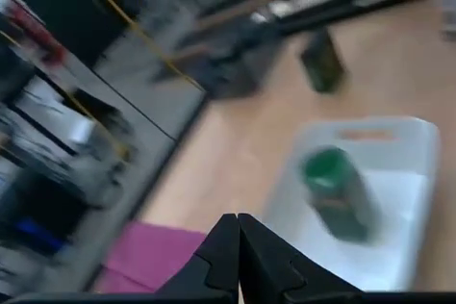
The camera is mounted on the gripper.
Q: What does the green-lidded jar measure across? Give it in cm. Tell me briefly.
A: Somewhere near 4.7 centimeters.
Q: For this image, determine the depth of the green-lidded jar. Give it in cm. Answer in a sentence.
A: I'd estimate 27.3 centimeters.
